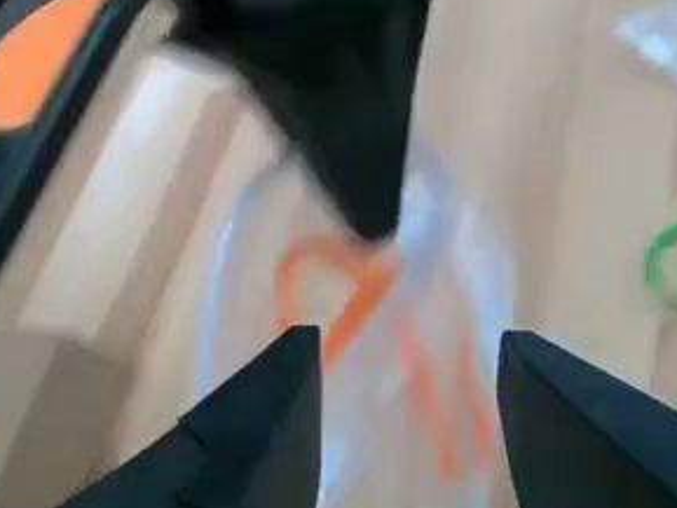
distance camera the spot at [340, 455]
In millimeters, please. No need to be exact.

307 millimeters.

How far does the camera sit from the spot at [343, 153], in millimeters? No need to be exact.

172 millimeters.

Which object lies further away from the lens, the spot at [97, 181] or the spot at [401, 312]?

The spot at [97, 181].

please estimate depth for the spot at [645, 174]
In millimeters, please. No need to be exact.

319 millimeters.

